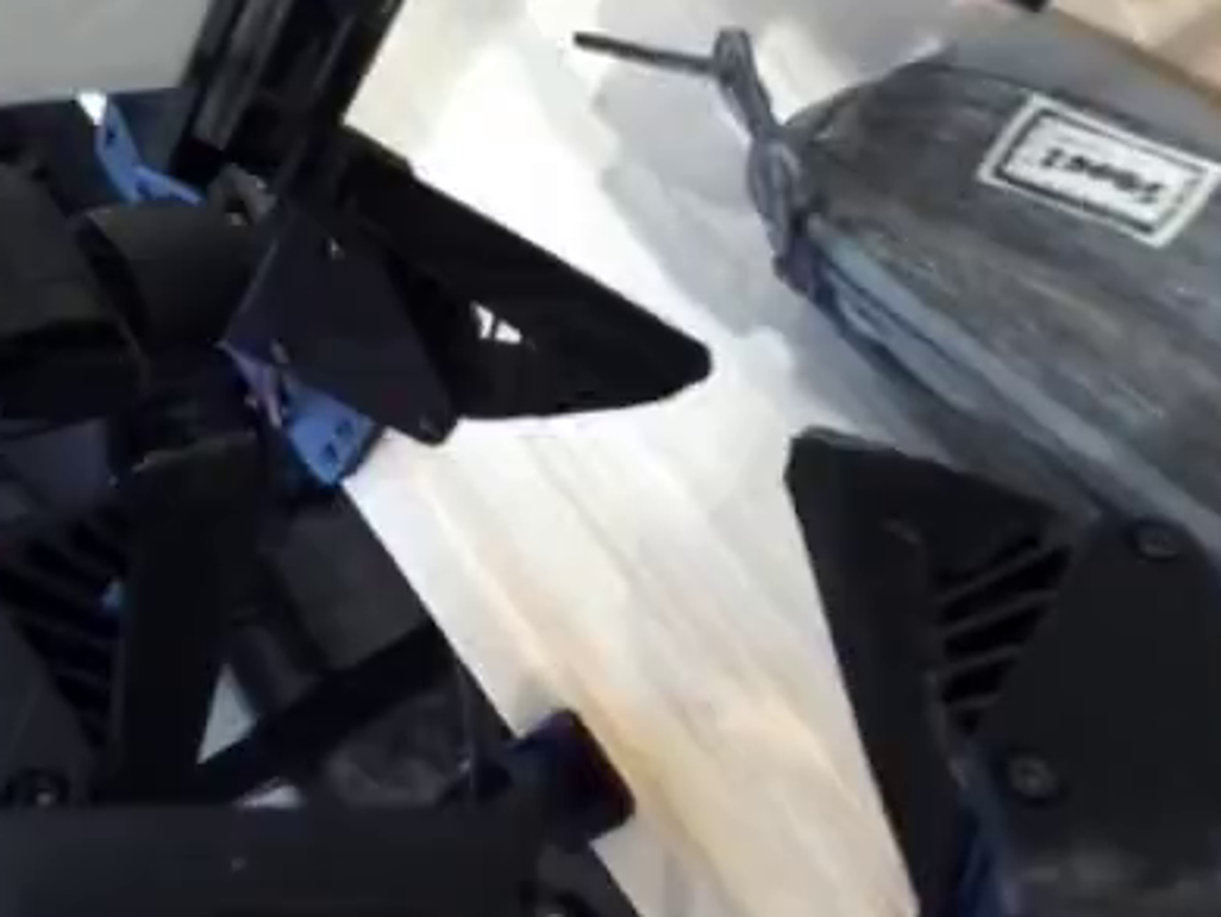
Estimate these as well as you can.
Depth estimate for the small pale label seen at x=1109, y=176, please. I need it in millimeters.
205 millimeters

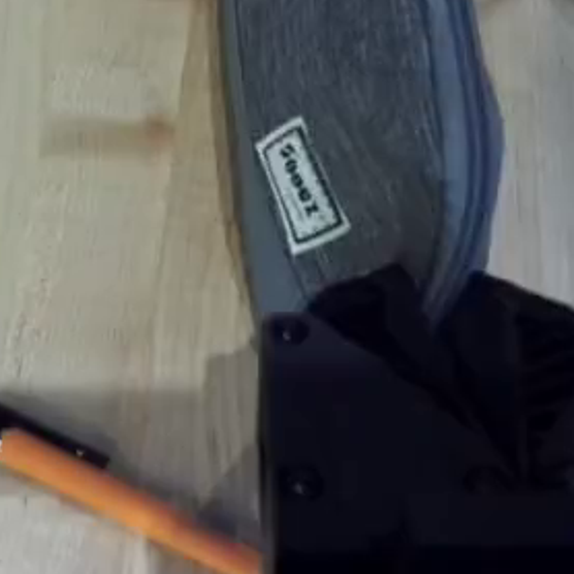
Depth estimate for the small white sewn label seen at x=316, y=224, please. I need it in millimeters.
223 millimeters

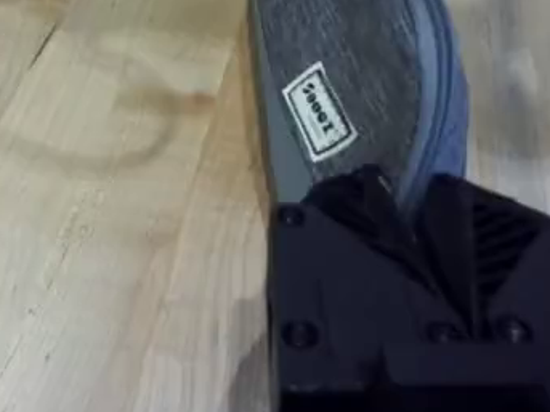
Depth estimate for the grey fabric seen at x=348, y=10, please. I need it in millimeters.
221 millimeters

